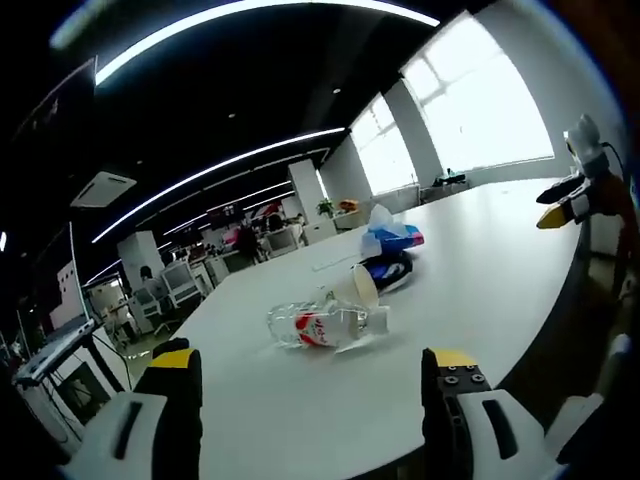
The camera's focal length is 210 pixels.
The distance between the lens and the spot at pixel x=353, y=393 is 17 cm.
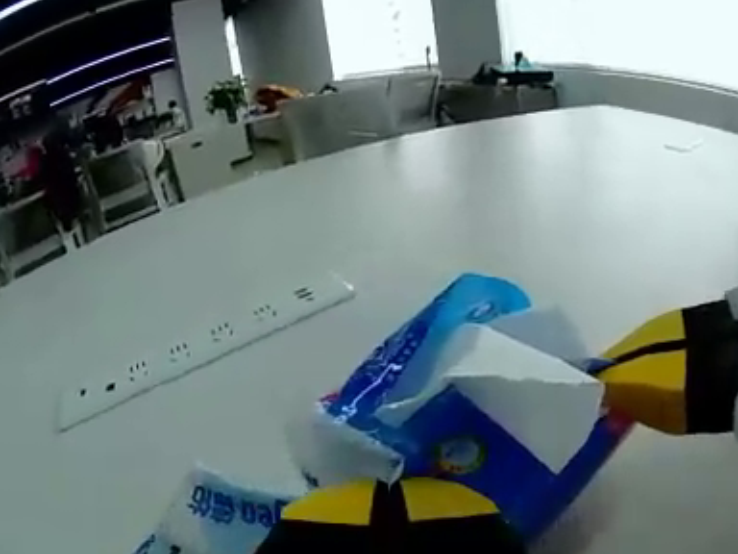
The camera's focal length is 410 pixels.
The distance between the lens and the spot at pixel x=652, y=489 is 15 cm.
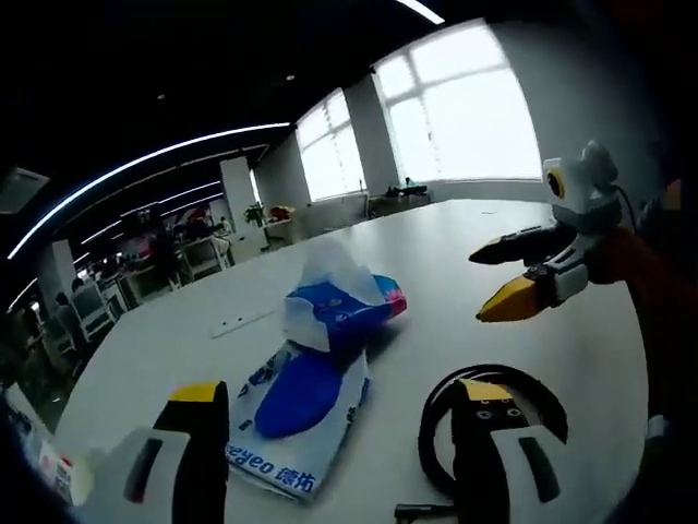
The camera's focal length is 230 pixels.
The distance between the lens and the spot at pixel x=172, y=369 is 28 cm.
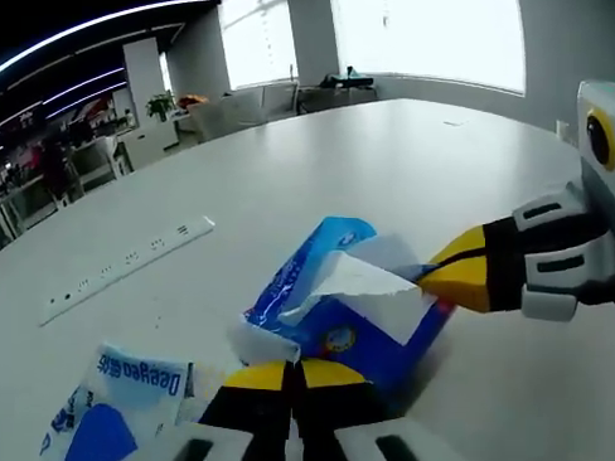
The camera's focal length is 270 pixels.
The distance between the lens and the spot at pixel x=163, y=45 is 421 cm.
